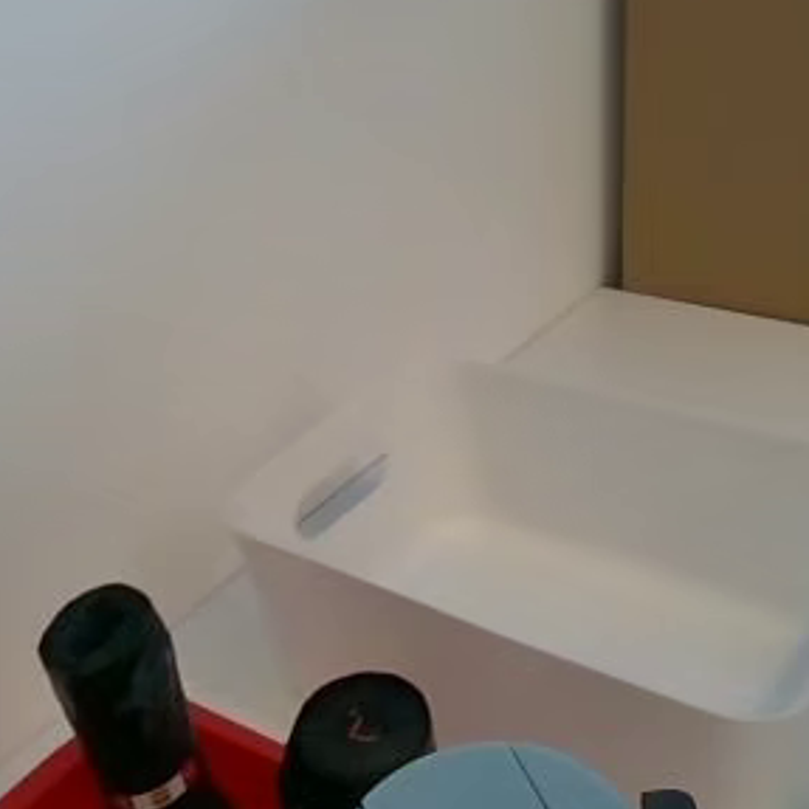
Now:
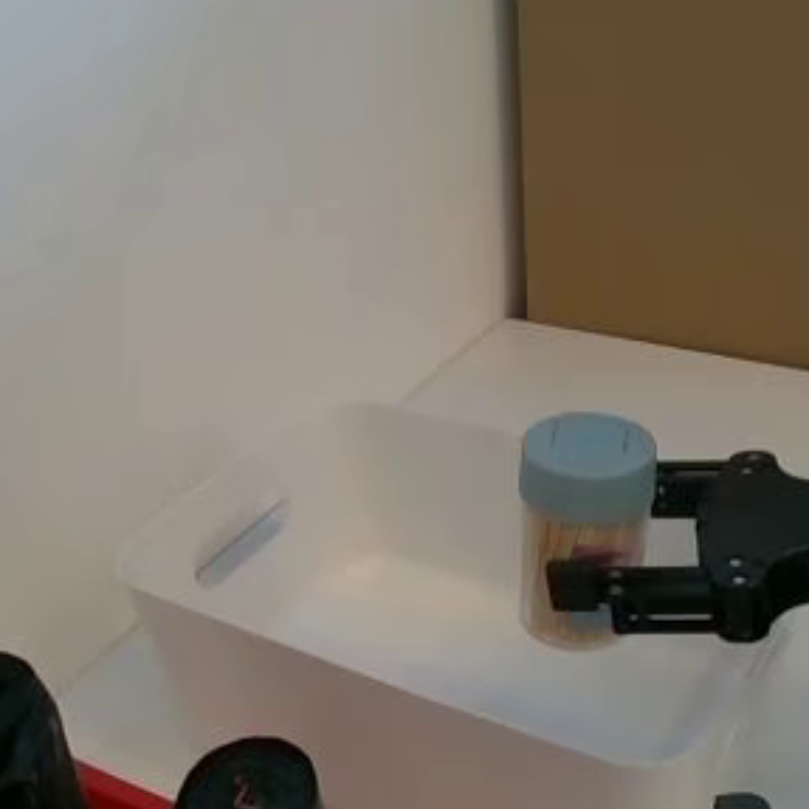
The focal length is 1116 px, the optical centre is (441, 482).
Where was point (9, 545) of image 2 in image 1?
[120, 487]
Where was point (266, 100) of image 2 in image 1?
[379, 55]
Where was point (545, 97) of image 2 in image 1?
[655, 59]
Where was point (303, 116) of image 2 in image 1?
[414, 73]
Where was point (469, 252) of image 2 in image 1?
[571, 216]
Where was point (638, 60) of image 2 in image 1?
[753, 21]
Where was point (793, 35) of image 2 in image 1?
out of view
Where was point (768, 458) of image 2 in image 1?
moved
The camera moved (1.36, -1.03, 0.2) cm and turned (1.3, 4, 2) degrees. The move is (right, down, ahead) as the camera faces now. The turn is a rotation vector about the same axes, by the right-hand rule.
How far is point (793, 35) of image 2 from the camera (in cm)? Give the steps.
Match in image 1: out of view, so can't triangulate
Depth by eye ~ 77.1 cm
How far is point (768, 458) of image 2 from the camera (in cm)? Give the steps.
Match in image 1: it moved, so can't triangulate
Depth by eye ~ 43.2 cm
